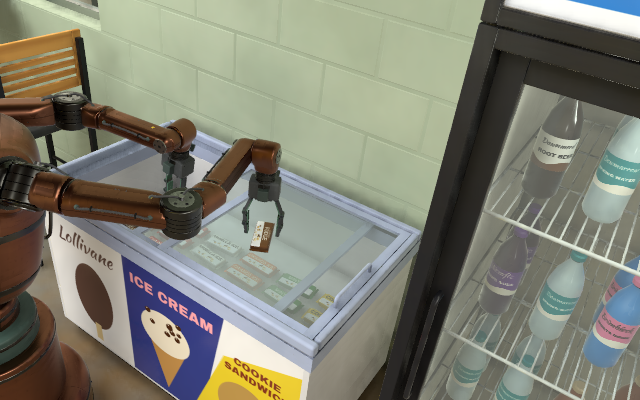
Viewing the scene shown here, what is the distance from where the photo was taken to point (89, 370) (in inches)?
85.51

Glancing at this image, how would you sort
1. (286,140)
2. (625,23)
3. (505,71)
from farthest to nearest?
(286,140), (505,71), (625,23)

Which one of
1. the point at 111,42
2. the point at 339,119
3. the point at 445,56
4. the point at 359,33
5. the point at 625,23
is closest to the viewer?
the point at 625,23

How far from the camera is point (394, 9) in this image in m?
1.658

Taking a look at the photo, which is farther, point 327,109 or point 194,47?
point 194,47

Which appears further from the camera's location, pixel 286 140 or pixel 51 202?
pixel 286 140

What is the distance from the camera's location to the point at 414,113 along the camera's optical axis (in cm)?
176.9

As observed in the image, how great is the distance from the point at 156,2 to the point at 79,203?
1231 mm

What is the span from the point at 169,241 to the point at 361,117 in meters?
0.768

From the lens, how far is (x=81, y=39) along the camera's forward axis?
2329 mm

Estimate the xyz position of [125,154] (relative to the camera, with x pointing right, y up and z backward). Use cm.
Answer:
(-78.1, 18.3, -218.0)

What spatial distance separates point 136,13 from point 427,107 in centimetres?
135.5

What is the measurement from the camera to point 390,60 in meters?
1.737

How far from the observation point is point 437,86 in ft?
5.526

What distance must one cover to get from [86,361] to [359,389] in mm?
1109

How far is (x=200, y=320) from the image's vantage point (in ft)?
5.538

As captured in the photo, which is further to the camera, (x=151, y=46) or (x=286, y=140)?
(x=151, y=46)

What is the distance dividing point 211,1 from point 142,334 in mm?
1258

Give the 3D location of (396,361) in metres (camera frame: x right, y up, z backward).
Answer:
(0.152, -0.321, -1.079)

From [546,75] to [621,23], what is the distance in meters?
0.115

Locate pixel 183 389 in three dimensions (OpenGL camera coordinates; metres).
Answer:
(-0.491, -0.682, -1.955)

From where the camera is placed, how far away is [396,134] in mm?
1840

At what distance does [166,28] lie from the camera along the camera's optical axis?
7.361ft
